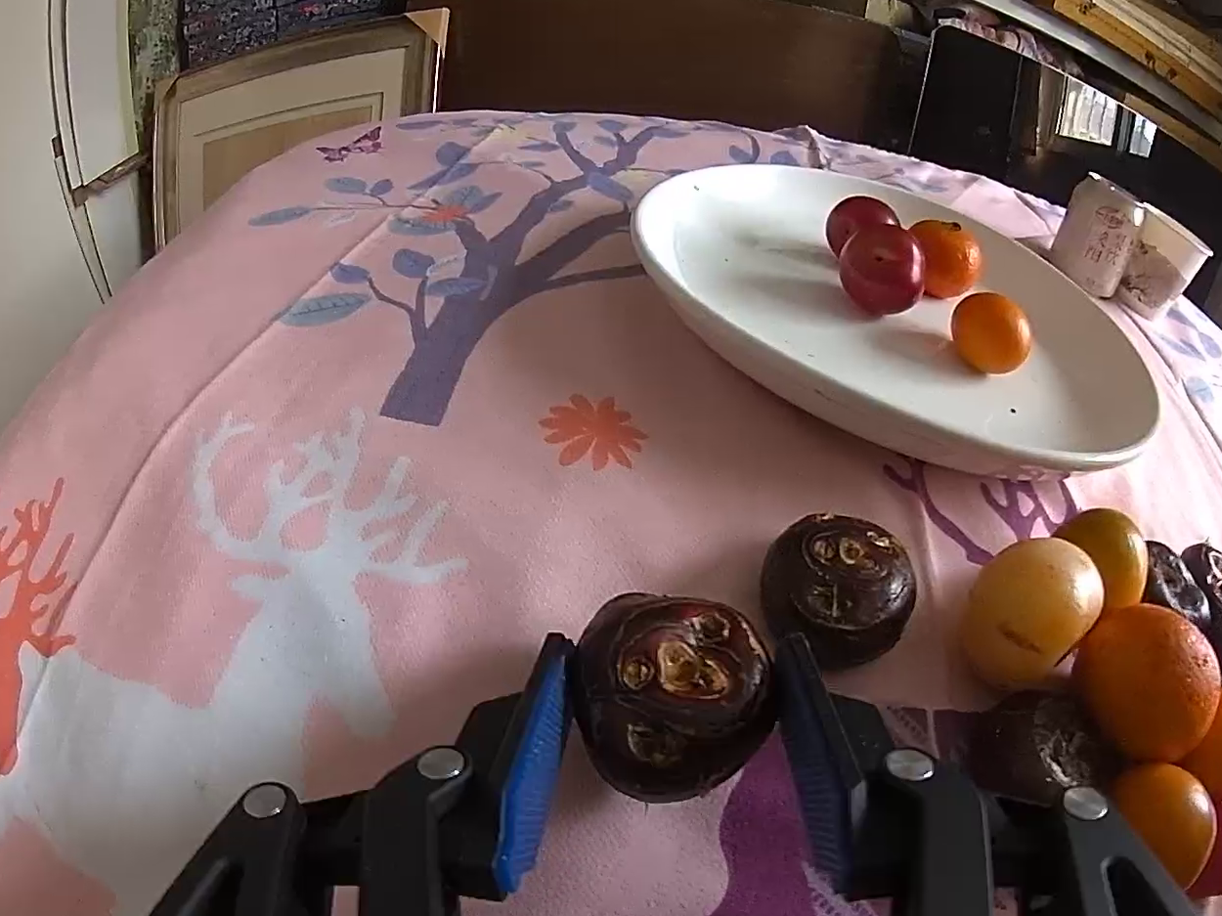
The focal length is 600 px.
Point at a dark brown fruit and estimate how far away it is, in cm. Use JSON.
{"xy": [673, 704], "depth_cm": 10.3}
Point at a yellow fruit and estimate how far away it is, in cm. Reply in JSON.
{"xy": [1036, 593], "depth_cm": 12.4}
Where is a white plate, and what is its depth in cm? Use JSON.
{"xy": [732, 244], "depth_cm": 28.1}
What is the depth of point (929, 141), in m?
0.88
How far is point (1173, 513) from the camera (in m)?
0.21
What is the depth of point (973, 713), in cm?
13.9
